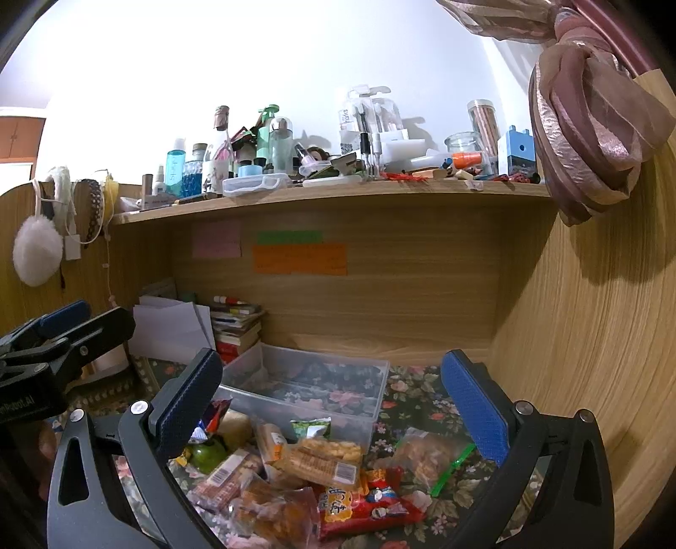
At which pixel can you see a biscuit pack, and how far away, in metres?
(320, 462), 0.218 metres

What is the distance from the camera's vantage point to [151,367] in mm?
415

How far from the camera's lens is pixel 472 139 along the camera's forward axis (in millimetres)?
315

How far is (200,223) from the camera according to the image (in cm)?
57.0

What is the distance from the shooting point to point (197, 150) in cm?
37.2

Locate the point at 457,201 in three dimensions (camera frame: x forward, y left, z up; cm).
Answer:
(34.5, -19.0, 11.8)

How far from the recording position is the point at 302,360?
18.41 inches

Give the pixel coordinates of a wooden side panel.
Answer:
(592, 338)

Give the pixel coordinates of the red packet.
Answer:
[372, 507]

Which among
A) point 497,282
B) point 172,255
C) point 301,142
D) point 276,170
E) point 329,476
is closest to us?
point 329,476

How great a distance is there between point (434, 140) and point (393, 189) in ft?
0.953

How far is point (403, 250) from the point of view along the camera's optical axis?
487mm

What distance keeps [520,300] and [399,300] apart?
238 millimetres

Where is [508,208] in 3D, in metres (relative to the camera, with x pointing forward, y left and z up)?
(0.385, -0.326, 0.132)

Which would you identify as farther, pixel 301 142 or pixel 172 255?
pixel 172 255

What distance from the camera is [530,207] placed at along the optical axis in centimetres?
30.3

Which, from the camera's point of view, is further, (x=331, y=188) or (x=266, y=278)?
(x=266, y=278)

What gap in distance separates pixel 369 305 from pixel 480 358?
280 millimetres

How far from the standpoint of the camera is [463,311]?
18.94 inches

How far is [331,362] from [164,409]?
0.405 m
